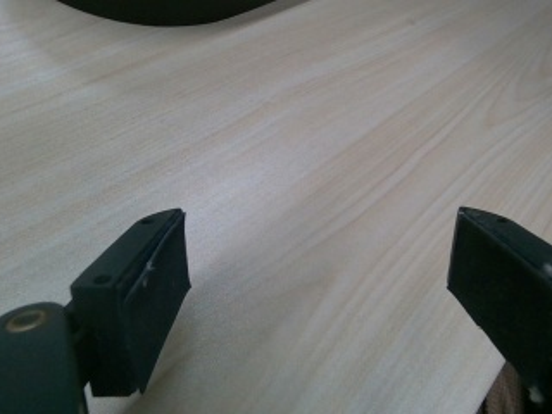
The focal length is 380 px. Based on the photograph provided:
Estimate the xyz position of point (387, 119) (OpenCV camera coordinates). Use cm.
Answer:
(5.6, -4.4, 18.7)

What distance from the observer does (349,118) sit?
0.180 metres

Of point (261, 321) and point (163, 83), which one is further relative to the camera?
point (163, 83)

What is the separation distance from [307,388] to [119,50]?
15.4cm

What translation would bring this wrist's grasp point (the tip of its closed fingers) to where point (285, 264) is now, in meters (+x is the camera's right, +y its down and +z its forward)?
(-0.008, 0.014, 0.025)

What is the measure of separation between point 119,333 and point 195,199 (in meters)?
0.080

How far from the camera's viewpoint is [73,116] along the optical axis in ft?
0.470

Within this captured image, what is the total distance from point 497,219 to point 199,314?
3.60 inches

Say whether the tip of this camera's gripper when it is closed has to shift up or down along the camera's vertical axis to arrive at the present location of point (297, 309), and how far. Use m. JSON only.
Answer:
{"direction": "down", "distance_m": 0.029}

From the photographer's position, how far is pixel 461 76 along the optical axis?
0.220 m

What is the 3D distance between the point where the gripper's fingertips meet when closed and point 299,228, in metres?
0.034

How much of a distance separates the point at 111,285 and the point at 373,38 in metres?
0.203

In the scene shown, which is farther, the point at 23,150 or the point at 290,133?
the point at 290,133

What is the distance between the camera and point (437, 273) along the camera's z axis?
154mm

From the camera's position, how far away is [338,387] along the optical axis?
124mm

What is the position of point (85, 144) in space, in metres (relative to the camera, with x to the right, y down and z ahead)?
(-0.071, -0.023, 0.140)

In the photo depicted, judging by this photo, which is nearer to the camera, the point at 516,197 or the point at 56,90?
the point at 56,90

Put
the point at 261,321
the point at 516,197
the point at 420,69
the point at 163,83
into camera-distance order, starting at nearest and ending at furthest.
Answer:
1. the point at 261,321
2. the point at 163,83
3. the point at 516,197
4. the point at 420,69

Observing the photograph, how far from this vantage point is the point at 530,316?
6.9cm

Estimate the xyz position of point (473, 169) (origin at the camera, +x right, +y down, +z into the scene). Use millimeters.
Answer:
(100, -19, 187)

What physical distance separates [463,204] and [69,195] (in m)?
0.166

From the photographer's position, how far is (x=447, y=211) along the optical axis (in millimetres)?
170

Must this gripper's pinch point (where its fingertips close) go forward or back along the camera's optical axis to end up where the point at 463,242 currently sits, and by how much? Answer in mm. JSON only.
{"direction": "back", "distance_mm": 24}

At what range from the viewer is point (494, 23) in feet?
0.846

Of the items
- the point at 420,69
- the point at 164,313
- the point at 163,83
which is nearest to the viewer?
the point at 164,313

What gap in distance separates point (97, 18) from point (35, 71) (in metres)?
0.039

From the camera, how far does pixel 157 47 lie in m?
0.169
